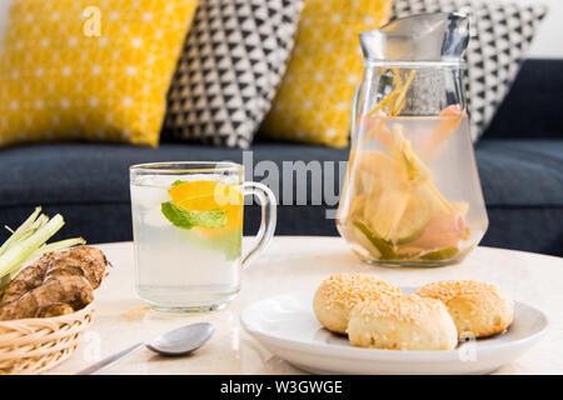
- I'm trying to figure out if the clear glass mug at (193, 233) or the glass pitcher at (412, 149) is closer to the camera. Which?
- the clear glass mug
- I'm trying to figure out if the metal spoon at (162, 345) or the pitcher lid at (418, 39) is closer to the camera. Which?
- the metal spoon
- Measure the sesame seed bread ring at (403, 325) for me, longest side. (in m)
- about 0.068 metres
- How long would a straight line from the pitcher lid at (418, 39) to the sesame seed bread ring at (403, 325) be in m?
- about 0.364 metres
